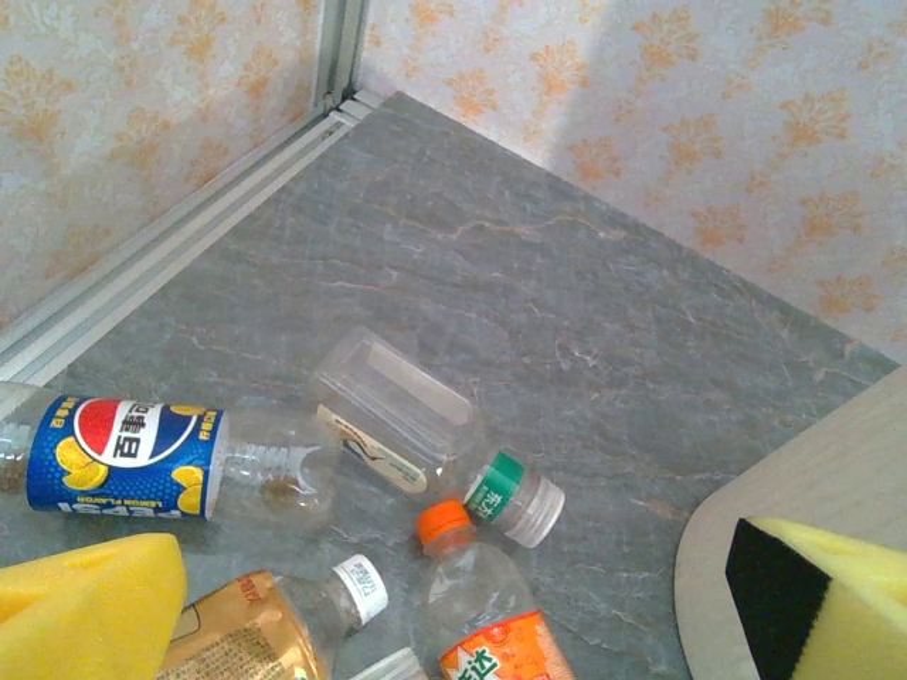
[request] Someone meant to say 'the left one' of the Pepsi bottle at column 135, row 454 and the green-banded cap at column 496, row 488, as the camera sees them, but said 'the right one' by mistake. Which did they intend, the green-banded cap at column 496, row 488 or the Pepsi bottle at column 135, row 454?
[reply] The Pepsi bottle.
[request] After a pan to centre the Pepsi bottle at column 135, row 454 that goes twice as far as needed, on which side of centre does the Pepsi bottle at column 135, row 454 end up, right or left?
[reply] Right.
